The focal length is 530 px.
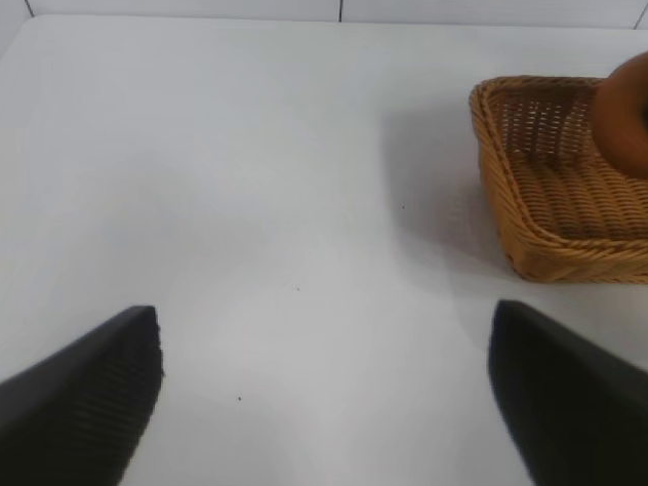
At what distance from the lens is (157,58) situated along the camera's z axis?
60.5cm

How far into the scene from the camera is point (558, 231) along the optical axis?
452mm

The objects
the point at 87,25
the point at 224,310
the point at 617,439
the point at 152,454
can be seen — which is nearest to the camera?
the point at 617,439

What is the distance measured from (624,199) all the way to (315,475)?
0.360 meters

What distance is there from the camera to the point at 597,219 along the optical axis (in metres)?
0.461

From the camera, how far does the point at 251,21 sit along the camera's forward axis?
65.9cm

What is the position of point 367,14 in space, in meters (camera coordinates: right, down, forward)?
(0.055, -0.287, 0.660)

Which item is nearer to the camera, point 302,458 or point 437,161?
point 302,458

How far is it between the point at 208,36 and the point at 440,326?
44.9cm

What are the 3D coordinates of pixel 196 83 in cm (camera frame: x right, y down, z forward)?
(-14.0, -17.5, 58.0)

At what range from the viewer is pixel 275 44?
630 millimetres

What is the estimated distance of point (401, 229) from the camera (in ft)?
1.535

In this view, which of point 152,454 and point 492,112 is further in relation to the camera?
point 492,112

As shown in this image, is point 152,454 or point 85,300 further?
point 85,300

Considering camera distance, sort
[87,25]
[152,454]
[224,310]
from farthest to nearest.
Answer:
[87,25] > [224,310] > [152,454]

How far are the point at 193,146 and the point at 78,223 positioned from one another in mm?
129

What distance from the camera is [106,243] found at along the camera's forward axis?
0.447 metres

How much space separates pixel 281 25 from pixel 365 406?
0.485 meters

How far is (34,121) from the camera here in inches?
21.05

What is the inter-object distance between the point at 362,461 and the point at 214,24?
1.758ft

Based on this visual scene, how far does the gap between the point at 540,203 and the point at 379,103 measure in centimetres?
20.4

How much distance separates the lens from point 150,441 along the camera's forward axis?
35.2 cm

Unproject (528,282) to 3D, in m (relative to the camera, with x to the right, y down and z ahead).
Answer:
(0.168, 0.032, 0.437)
